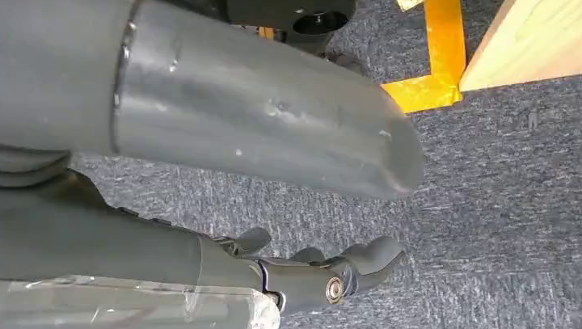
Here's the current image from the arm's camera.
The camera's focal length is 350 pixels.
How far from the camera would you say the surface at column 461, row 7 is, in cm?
Estimated at 59.6cm.
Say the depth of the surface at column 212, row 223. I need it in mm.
759mm.
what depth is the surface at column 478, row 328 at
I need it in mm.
About 588mm.
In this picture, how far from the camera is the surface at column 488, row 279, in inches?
23.0in.
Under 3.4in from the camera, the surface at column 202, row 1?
No.
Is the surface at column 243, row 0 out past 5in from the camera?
Yes.
